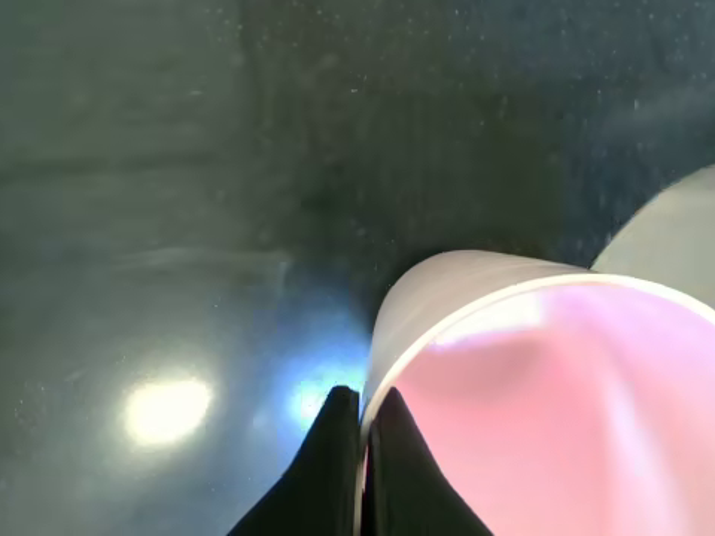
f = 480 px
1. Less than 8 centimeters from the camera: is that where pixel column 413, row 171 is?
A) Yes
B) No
B) No
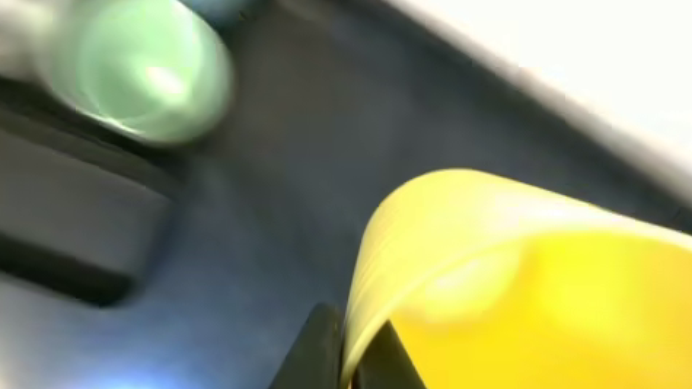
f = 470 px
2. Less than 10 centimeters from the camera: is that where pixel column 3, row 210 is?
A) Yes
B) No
B) No
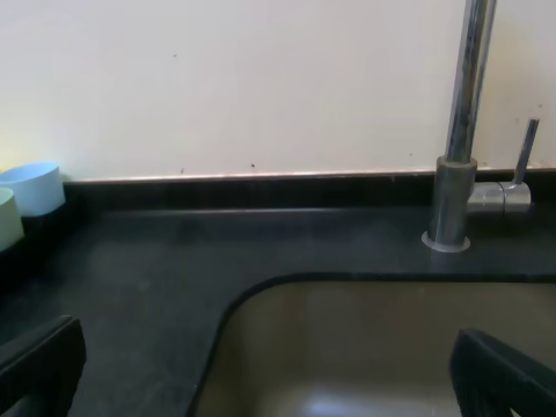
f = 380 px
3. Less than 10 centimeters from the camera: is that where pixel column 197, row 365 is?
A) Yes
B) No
B) No
